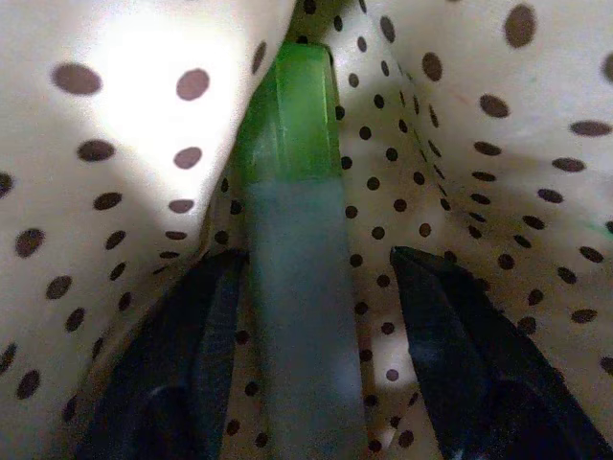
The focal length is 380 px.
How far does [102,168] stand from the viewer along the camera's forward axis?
6.1cm

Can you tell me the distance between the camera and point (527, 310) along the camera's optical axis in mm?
95

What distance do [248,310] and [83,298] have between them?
42 mm

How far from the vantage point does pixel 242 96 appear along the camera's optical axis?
6.5 cm

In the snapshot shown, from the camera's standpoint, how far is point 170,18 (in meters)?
0.052

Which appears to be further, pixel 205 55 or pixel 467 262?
pixel 467 262

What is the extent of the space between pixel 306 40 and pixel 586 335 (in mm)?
98

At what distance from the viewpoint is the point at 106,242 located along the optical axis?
6.9 cm

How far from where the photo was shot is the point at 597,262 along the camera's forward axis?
3.06 inches

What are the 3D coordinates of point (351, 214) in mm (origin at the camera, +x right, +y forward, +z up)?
(13, 103, 4)

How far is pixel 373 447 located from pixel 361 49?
10.9cm

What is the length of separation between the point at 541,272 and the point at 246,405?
0.081m

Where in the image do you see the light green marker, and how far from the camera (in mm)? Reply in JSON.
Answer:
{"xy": [292, 249], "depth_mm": 92}

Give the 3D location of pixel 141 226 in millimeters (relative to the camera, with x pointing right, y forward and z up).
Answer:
(-31, 72, 1)

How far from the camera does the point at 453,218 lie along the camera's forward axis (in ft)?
0.339

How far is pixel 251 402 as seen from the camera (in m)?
0.098

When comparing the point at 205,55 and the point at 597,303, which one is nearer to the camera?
the point at 205,55
